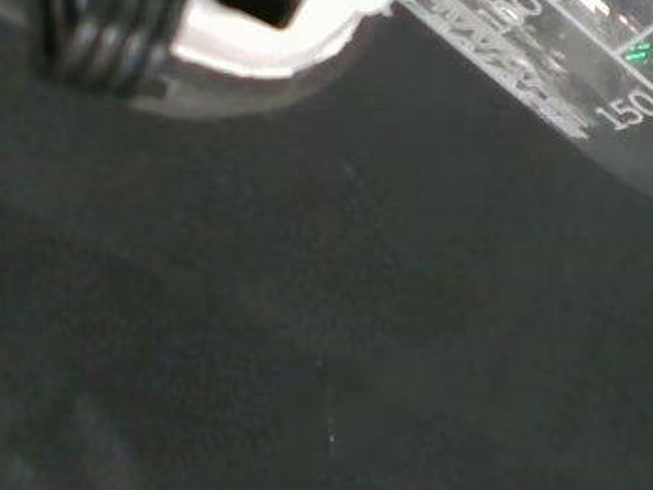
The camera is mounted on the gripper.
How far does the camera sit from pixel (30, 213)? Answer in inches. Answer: About 10.3 in.
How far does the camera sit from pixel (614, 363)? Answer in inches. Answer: About 13.2 in.
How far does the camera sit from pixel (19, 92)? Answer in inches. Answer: About 10.3 in.
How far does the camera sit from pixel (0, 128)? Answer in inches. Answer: About 10.2 in.
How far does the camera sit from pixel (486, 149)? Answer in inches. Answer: About 12.4 in.
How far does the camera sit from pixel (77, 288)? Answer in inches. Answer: About 10.5 in.
